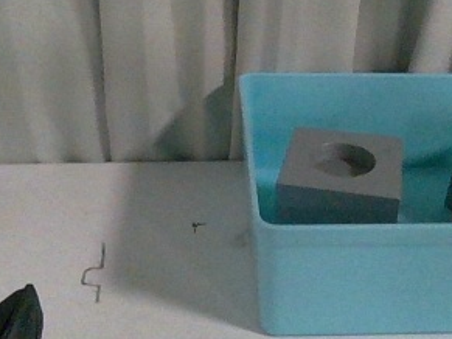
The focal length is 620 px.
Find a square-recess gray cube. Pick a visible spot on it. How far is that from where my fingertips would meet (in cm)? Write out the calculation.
Where the fingertips would meet: pixel (277, 295), depth ≈ 10.2 cm
Square-recess gray cube: pixel (339, 178), depth ≈ 44.2 cm
Ahead = object depth − fingertip depth = 44.2 − 10.2 = 34.0 cm
Right of the fingertips ≈ 7.4 cm
Down from the fingertips ≈ -1.2 cm
Distance = √(ahead² + right² + down²) = √(34.0² + 7.4² + (-1.2)²) = 34.8 cm
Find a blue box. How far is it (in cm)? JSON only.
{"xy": [429, 272], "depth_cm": 40.1}
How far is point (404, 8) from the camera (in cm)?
56.8
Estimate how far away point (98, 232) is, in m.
0.54
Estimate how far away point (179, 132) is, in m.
0.62
